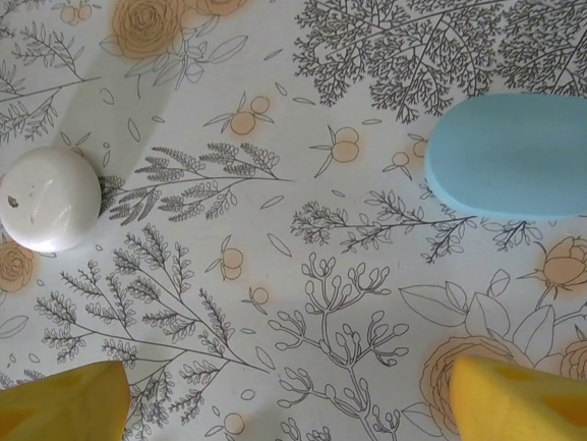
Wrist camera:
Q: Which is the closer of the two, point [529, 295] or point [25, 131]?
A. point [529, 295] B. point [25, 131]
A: A
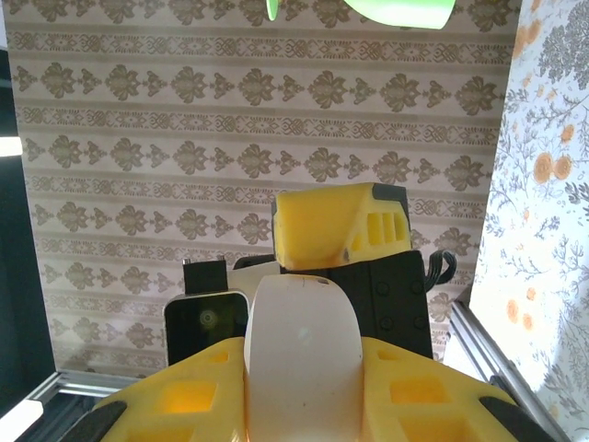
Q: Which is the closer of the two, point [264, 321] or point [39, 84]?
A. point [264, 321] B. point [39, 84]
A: A
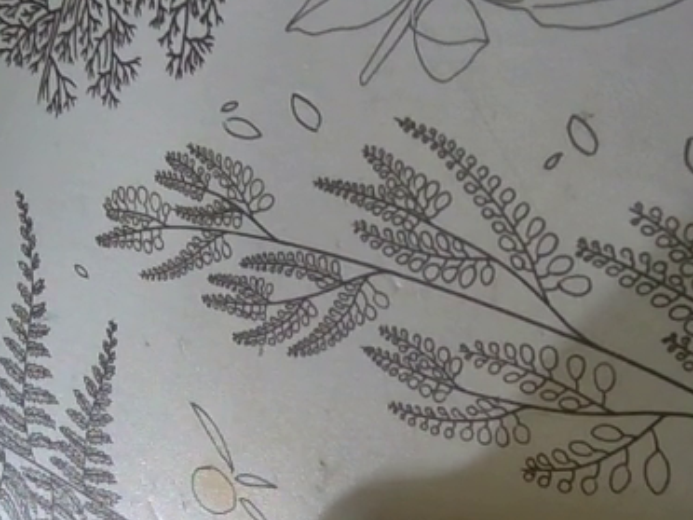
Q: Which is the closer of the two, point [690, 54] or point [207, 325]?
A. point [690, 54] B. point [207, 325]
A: A
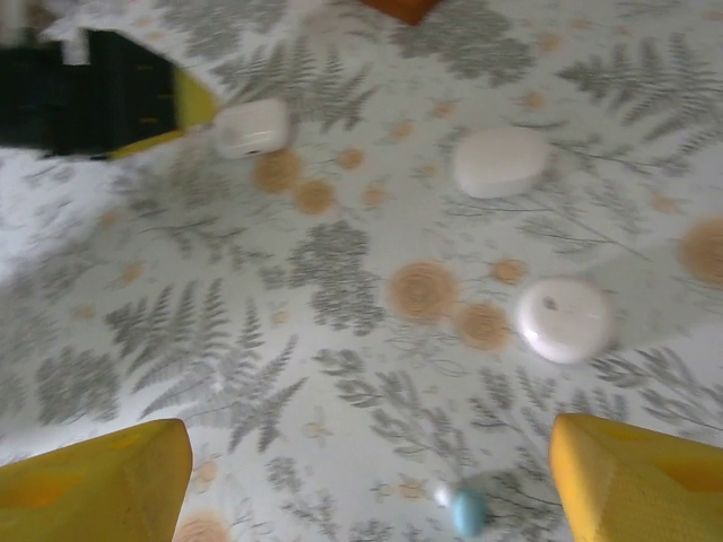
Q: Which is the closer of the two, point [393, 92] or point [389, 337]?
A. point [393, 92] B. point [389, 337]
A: B
